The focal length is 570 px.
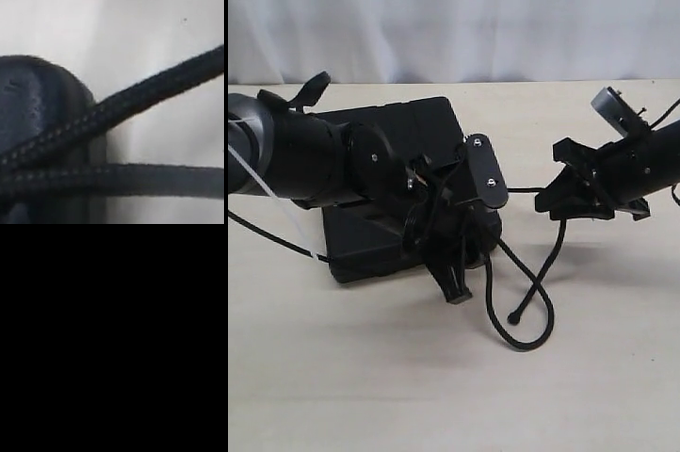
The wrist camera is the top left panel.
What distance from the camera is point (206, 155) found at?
7.08 inches

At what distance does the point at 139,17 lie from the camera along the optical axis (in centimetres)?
19.7

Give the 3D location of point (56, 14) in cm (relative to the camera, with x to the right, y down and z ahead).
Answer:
(-2.0, -3.5, 20.5)

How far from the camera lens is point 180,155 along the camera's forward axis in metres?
0.182

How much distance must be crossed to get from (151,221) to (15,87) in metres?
0.064

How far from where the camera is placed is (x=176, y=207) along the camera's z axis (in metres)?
0.175

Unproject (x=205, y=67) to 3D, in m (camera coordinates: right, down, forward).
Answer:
(0.026, -0.012, 0.156)

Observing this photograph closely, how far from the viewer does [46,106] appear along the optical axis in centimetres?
13.9

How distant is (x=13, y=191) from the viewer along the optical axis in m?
0.128

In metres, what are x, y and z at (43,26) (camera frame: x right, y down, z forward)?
(-0.025, -0.031, 0.206)

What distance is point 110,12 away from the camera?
20.0 cm

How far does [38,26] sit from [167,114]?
0.058 m

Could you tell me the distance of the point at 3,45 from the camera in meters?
0.208

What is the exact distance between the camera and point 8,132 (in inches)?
5.46
